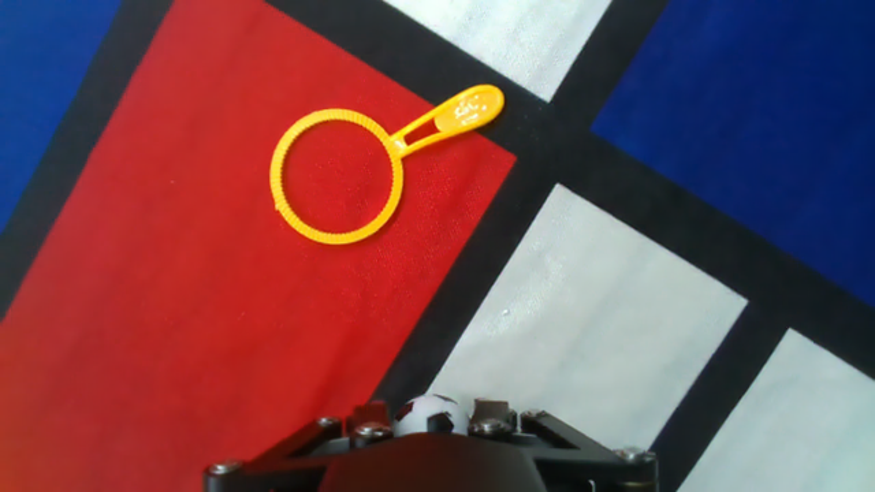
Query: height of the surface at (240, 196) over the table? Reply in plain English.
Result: It's 0.0 centimeters up.
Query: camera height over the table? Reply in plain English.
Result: The camera is at 27.7 centimeters.
